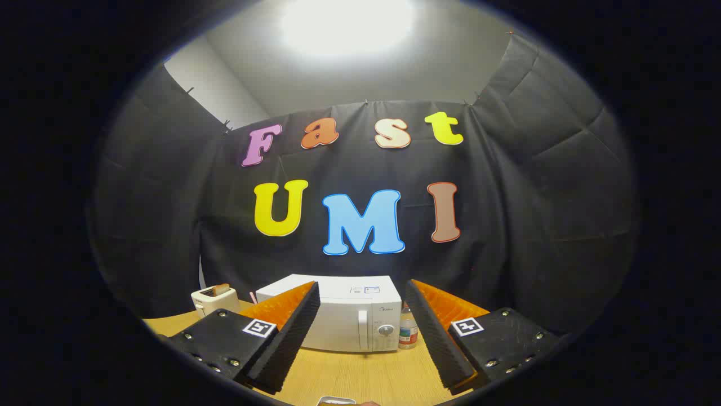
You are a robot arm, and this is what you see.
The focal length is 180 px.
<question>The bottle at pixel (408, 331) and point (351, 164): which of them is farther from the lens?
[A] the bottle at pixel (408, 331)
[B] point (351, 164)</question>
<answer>B</answer>
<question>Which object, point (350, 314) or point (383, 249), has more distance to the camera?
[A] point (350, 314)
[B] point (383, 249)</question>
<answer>B</answer>
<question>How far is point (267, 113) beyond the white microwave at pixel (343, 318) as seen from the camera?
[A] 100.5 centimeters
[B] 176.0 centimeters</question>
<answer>B</answer>
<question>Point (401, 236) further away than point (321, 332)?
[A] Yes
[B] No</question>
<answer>A</answer>
